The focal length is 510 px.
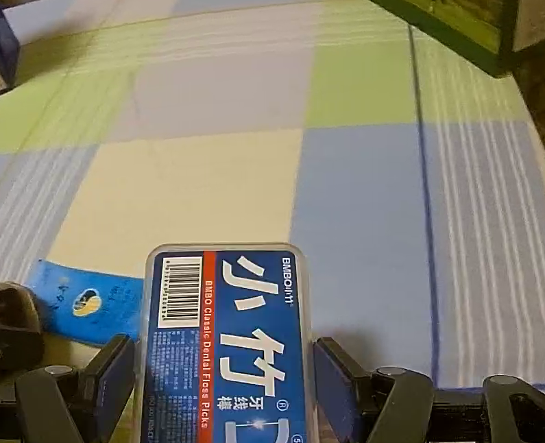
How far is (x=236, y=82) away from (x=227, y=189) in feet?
0.35

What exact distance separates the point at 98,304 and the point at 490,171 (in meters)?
0.23

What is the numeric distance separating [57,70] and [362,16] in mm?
279

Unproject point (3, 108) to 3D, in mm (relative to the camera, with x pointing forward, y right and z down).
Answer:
(411, -241, -103)

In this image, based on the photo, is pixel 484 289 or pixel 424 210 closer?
pixel 484 289

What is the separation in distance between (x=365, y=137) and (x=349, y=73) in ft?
0.23

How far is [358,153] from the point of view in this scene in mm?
309

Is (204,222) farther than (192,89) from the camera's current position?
No

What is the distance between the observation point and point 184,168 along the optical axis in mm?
324

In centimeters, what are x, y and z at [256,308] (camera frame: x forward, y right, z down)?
(14.2, -0.4, 2.4)

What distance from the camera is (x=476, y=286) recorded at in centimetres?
24.2

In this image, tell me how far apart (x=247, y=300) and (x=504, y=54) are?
280 mm

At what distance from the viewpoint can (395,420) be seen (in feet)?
0.26

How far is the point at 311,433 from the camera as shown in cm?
12.2

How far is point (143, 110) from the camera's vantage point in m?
0.37

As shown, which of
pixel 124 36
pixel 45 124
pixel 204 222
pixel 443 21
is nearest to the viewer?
pixel 204 222

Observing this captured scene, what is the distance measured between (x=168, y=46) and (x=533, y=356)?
366 millimetres

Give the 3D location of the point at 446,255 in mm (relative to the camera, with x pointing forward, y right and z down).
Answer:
(256, 91, 17)

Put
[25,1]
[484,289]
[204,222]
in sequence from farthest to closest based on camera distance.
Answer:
[25,1]
[204,222]
[484,289]

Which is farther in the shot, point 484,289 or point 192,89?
point 192,89

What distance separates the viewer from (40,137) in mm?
372

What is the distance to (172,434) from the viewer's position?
119 mm

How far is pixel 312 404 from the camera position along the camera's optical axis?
126 mm
